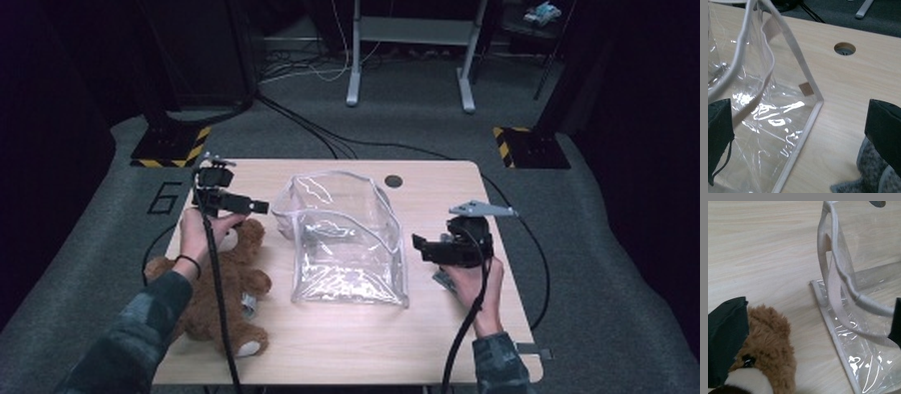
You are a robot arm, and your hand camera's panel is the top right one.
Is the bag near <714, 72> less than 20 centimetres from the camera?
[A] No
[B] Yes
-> A
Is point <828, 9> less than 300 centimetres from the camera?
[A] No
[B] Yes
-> B
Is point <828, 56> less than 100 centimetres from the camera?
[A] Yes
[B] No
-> A
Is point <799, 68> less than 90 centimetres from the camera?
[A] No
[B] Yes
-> B
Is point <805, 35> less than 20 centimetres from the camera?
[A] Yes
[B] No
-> B
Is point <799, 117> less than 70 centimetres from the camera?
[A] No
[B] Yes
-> B
